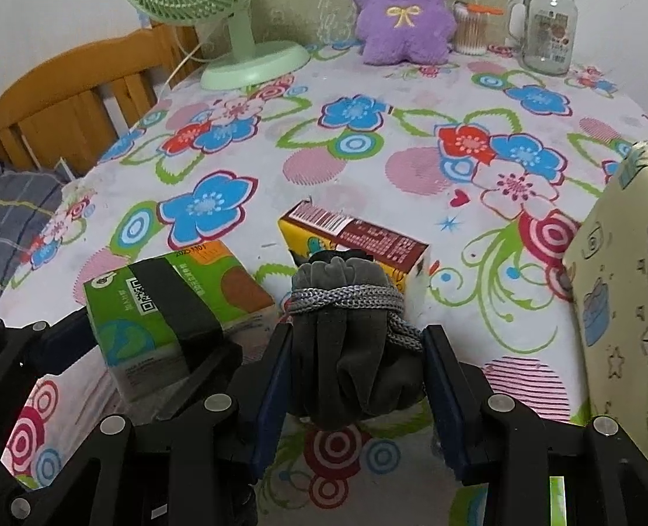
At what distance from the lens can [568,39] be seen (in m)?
0.327

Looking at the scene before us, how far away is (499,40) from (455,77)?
0.659ft

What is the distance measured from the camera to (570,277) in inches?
6.47

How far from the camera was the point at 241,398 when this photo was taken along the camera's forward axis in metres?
0.083

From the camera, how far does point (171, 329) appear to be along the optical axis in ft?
0.395

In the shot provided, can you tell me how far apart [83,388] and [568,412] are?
0.274 metres

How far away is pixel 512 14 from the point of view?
1.371ft

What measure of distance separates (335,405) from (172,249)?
0.191 m

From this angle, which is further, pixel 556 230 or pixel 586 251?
pixel 556 230

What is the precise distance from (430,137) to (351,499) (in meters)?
0.277

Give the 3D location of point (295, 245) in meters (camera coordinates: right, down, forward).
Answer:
(-0.015, -0.009, 0.181)

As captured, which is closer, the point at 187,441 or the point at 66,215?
the point at 187,441

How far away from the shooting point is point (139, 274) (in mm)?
138

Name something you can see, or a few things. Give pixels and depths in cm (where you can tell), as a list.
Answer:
- wooden chair [69, 94]: 62.7 cm
- purple plush toy [402, 1]: 36.9 cm
- glass jar mug [547, 18]
- dark grey drawstring pouch [355, 345]: 10.8 cm
- cotton-swab holder [470, 28]: 40.9 cm
- yellow cartoon tissue pack [355, 244]

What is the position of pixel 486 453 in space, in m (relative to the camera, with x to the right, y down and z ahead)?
(0.034, 0.042, 0.064)

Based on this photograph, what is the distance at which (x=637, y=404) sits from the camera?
0.283 feet

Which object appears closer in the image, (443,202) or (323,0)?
(443,202)

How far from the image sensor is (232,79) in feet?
1.450
